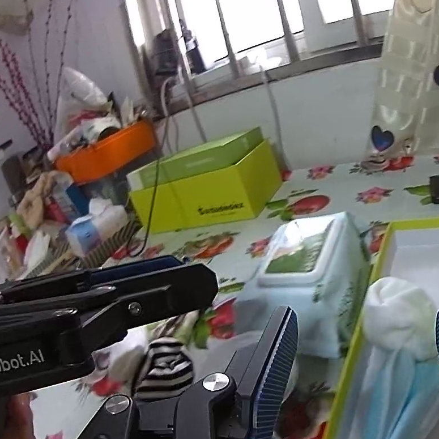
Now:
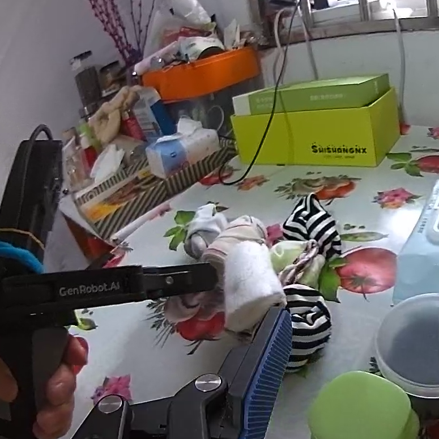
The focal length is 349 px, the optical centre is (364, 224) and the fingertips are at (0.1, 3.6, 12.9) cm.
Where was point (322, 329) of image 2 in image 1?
[183, 373]
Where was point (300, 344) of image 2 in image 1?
[164, 387]
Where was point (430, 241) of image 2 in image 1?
[259, 285]
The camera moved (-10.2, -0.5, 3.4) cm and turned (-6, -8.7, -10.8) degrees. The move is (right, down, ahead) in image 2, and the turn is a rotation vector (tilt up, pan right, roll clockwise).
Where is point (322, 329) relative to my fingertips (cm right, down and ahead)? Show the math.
Same point in image 1: (183, 373)
Lens distortion: too large to triangulate
Depth by eye ≈ 24.0 cm
Right of the camera ≈ -3.0 cm
Down from the camera ≈ 7.5 cm
Offset = (right, down, depth) - fingertips = (-3.0, 7.5, 24.0) - (0.1, 3.6, 12.9) = (-3.1, 3.9, 11.1) cm
Is that point where the fingertips would close? no
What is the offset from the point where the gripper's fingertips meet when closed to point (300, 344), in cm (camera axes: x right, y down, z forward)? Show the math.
Same point in image 1: (164, 387)
Lens distortion: too large to triangulate
Depth by eye ≈ 22.7 cm
Right of the camera ≈ -4.4 cm
Down from the camera ≈ 8.3 cm
Offset = (right, down, depth) - fingertips = (-4.4, 8.3, 22.7) - (0.1, 3.6, 12.9) = (-4.5, 4.7, 9.8) cm
Is that point where the fingertips would close? no
